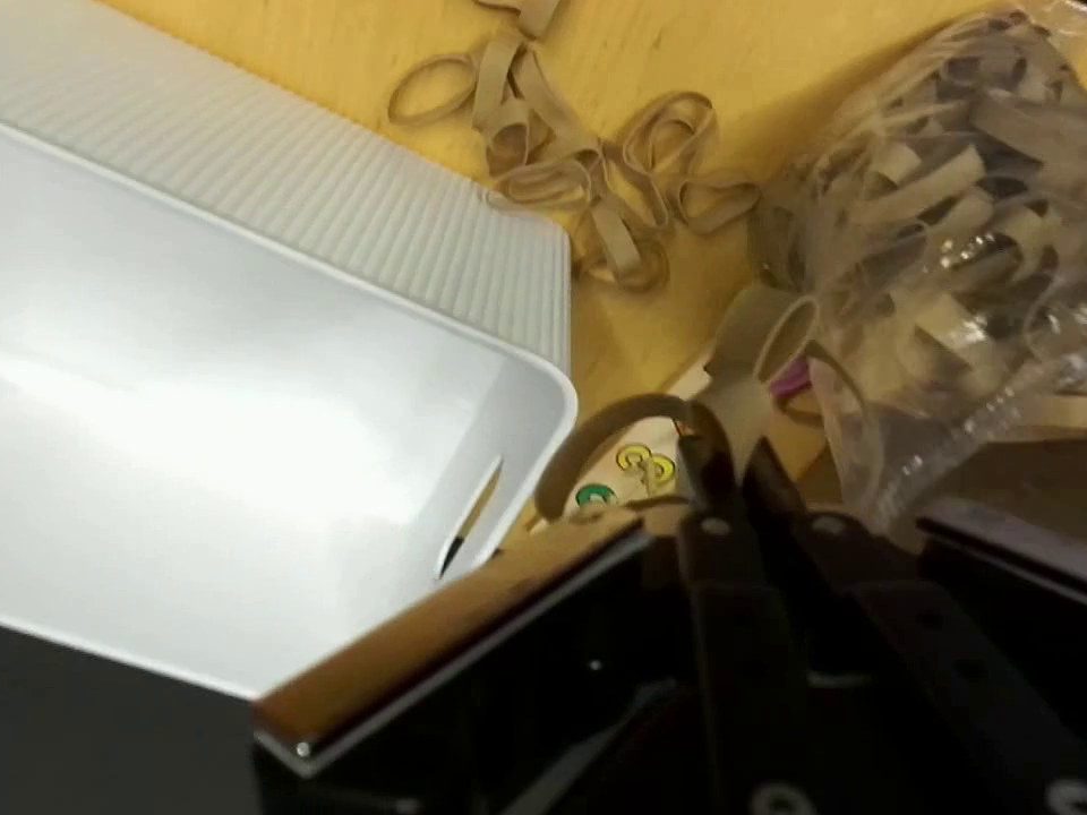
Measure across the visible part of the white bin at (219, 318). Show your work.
Physical size ≈ 33.0 cm
Edge pixels: (219, 61), (219, 688)
Size in the image = 688 - 61 = 627 px
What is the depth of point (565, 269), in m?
0.42
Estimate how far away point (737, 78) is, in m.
0.41
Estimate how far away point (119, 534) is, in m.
0.51
